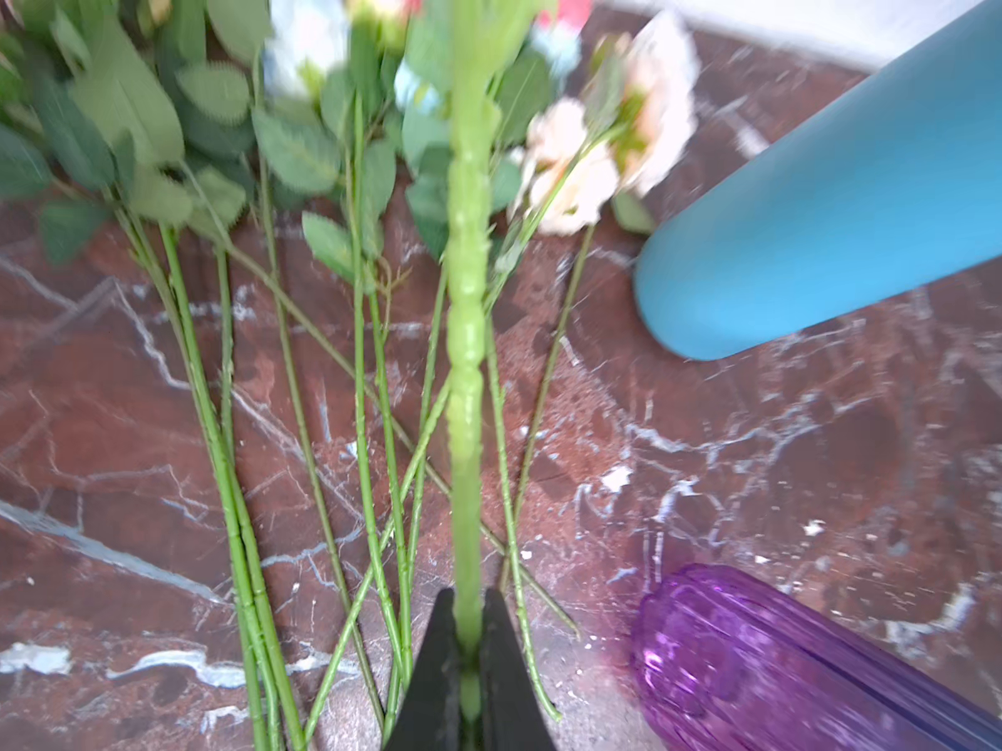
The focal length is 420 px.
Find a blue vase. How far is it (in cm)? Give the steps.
Location: (850, 194)
Edge pixels: (835, 100), (908, 289)
Size in pixels = √((908 − 835)² + (289 − 100)²) = 203 px
Physical size ≈ 8.4 cm
Distance from the camera = focal length × physical size ÷ size in pixels = 420 × 8.4 ÷ 203 = 17.4 cm
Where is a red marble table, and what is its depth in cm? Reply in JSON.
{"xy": [35, 403], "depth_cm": 23.4}
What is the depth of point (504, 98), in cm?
26.2
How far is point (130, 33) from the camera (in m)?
0.254
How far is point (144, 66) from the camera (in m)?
0.234
